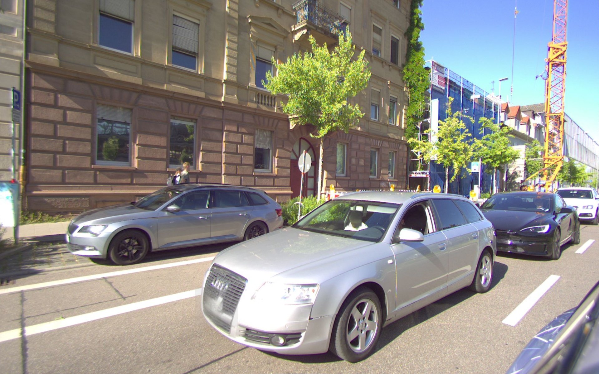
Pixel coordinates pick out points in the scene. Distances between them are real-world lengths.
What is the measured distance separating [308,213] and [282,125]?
1051 centimetres

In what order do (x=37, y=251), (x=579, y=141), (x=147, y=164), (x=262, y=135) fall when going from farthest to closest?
(x=579, y=141), (x=262, y=135), (x=147, y=164), (x=37, y=251)

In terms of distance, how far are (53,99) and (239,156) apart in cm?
628

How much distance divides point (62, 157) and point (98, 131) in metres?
1.31

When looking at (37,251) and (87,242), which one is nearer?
(87,242)

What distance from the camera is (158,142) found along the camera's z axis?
36.2 ft

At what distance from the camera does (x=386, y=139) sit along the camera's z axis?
20.4 m

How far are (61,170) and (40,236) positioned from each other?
9.21 feet

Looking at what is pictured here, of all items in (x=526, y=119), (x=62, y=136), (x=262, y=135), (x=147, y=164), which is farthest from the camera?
(x=526, y=119)

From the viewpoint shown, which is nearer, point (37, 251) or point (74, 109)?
point (37, 251)

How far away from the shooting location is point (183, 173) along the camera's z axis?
9596 mm

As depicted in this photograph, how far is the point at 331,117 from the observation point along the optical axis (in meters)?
10.4

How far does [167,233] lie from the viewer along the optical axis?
6.21 meters

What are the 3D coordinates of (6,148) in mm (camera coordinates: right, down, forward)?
(-7857, -912, 8413)

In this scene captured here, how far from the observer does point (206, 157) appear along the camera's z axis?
40.1 ft

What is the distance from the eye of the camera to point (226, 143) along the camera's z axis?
12.6m

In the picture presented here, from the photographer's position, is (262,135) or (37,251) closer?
(37,251)

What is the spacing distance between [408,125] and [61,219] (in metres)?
20.4

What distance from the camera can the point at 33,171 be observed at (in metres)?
8.79

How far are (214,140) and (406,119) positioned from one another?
48.8 feet

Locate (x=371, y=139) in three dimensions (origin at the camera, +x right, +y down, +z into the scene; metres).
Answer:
(4.74, -2.63, 19.34)

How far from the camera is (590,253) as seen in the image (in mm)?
7180

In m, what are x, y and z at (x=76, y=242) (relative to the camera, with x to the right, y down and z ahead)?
(-3.93, 1.01, 5.56)
